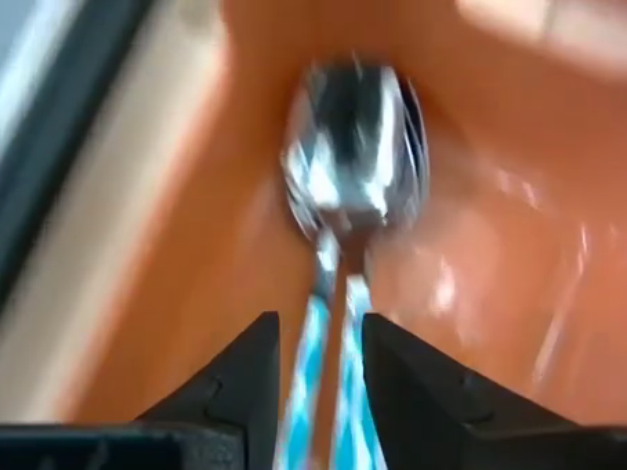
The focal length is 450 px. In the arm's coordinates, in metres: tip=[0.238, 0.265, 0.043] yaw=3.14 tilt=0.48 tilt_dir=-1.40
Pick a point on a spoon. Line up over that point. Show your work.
Spoon: at (355, 158)
Spot straight below the gripper: (323, 324)
Gap right in the image: about 0.010 m
Gap up in the image: about 0.051 m
Image right, in the arm's axes = (cos(yaw), sin(yaw)) = (cos(3.14), sin(3.14)) = (-1.000, 0.002)
Image up, in the arm's axes = (-sin(yaw), cos(yaw)) = (-0.002, -1.000)
Move = gap right * image right + gap up * image up = 0.010 * (-1.000, 0.002) + 0.051 * (-0.002, -1.000) = (-0.010, -0.051) m
Target = tip + move = (0.238, 0.265) + (-0.010, -0.051) = (0.228, 0.214) m
Distance to move = sqrt((-0.010)^2 + (-0.051)^2) = 0.052 m
Lined up to begin with (within 0.02 m)? 0.052 >= 0.02, so no
